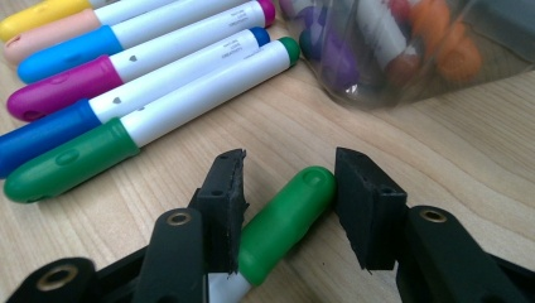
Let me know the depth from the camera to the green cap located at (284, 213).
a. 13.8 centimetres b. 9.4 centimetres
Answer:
b.
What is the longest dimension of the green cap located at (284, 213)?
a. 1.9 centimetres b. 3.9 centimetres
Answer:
b.
